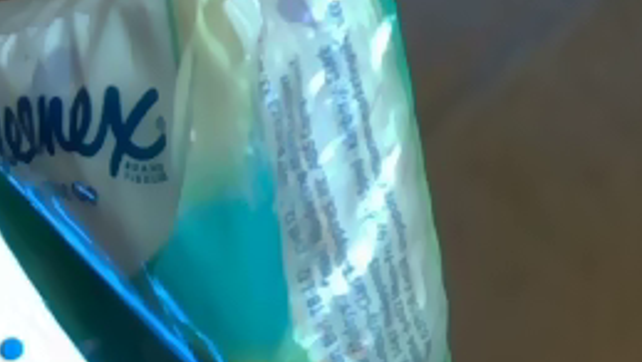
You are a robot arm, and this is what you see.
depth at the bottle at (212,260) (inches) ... no bottle visible
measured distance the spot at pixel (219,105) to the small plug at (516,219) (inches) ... can't see any small plug
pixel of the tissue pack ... (244,216)
